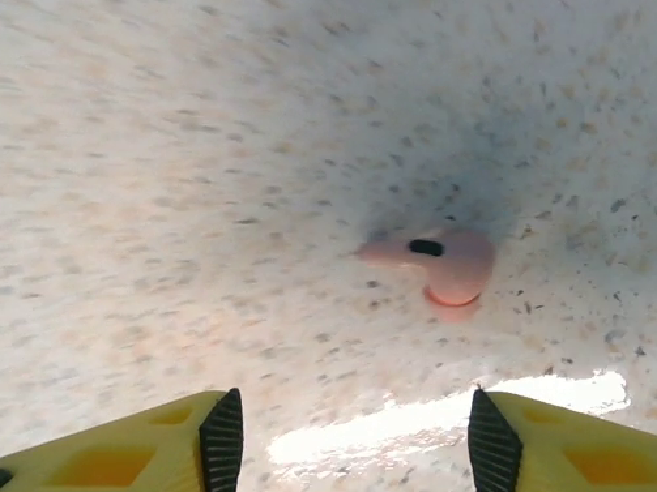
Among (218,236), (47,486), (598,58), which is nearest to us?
(47,486)

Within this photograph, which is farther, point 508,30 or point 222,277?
point 222,277

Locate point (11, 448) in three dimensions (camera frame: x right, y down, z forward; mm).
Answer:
(-114, 73, 190)

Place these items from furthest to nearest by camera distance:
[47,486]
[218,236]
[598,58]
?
1. [218,236]
2. [598,58]
3. [47,486]

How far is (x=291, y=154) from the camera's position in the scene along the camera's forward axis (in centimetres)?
13.2

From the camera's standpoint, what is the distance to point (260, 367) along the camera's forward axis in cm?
14.9

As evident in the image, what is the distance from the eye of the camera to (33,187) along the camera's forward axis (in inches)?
6.40

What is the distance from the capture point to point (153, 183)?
14.8 centimetres

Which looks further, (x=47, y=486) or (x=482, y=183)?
(x=482, y=183)

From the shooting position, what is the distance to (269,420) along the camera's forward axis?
5.95 inches

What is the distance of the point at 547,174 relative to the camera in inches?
4.46

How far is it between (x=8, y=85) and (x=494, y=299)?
156mm

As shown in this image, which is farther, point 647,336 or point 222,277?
point 222,277

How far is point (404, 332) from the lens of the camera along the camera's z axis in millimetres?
132

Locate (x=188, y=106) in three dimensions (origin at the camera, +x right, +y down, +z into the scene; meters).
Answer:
(-0.038, -0.038, 0.139)

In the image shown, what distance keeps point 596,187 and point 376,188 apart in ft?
0.17

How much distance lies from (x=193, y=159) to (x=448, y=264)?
0.07m

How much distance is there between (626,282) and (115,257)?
139 millimetres

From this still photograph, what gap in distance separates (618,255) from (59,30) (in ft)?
0.53

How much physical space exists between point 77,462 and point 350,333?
7.8cm

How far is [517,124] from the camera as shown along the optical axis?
0.11 meters

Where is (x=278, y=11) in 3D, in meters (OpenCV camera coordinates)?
(-0.012, -0.059, 0.126)

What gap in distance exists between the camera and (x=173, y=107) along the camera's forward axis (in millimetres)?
141
